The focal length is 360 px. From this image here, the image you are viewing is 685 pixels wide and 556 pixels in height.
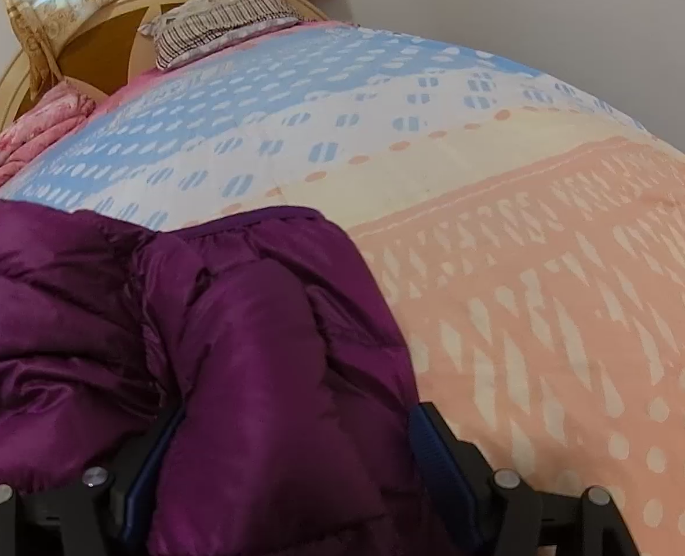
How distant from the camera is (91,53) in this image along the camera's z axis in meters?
1.004

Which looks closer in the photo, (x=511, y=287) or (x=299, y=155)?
(x=511, y=287)

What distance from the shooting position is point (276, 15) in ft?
3.449

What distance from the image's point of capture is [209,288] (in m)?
0.106

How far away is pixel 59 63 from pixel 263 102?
1.448 meters

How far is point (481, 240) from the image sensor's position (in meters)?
0.160

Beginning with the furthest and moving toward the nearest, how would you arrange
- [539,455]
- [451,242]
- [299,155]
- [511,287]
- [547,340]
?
[299,155] > [451,242] > [511,287] > [547,340] > [539,455]

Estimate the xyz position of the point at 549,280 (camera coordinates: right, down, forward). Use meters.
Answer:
(0.090, -0.001, 0.136)

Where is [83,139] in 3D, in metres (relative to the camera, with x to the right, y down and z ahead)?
(-0.566, -0.335, 0.602)

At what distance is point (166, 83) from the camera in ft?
2.551

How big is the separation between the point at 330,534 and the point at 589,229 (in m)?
0.176

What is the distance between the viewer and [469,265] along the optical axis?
152 millimetres

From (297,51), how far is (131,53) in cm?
107.8

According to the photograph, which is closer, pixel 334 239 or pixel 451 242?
pixel 334 239

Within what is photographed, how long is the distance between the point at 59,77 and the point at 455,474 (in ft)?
5.894

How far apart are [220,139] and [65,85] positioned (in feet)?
4.642

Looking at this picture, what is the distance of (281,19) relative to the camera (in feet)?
3.433

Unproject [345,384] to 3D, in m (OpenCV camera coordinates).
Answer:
(0.001, 0.031, 0.101)

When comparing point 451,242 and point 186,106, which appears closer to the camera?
point 451,242

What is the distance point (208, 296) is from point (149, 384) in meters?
0.037

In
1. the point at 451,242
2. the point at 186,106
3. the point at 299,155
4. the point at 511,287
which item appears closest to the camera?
the point at 511,287

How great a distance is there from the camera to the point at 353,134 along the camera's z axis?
0.263 metres

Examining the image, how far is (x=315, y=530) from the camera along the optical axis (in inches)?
2.29
